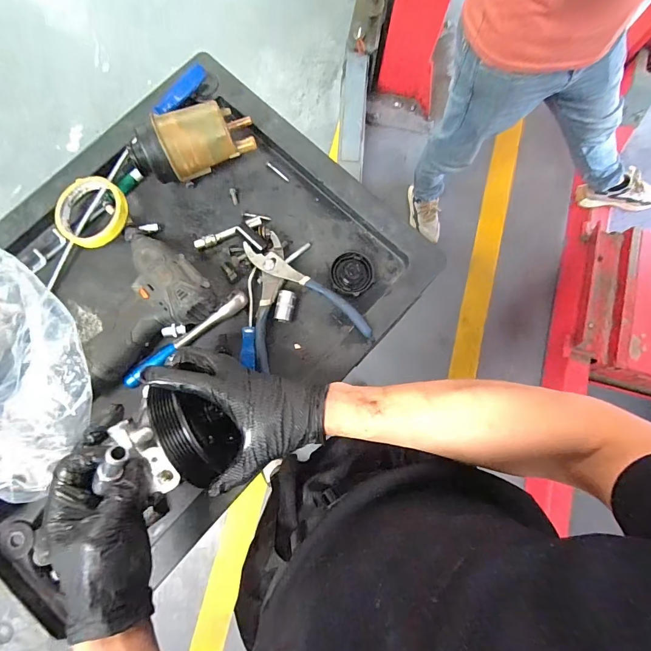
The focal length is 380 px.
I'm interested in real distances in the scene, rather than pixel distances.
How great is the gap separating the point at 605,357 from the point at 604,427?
1216 millimetres

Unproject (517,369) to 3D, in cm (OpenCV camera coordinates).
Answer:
(73.2, 16.8, 144.7)

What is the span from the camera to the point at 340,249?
0.515 metres

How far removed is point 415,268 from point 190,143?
31.7 cm

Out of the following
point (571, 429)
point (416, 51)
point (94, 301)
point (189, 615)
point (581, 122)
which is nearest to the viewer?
point (571, 429)

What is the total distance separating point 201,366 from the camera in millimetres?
387

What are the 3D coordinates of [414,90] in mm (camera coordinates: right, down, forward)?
(362, -957, 1546)

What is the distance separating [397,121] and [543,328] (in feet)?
3.481

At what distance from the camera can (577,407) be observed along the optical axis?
312 mm

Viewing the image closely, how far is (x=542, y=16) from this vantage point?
2.194 feet

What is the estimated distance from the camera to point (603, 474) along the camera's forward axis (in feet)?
0.951

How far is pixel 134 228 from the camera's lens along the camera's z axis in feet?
1.654

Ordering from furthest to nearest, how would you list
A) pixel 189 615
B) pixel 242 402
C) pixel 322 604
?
pixel 189 615
pixel 242 402
pixel 322 604

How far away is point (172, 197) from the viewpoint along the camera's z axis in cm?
52.6

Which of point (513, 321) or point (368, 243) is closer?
point (368, 243)

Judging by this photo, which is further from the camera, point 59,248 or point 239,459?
point 59,248

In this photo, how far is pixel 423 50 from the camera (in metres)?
1.429

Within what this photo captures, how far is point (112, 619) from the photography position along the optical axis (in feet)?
1.012

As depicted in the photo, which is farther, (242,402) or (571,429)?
(242,402)

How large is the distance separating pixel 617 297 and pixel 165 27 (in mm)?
2127

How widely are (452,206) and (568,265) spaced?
1.673ft

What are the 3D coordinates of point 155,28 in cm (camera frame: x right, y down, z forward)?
(-74.7, -130.6, 167.3)

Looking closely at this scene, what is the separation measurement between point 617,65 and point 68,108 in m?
1.915
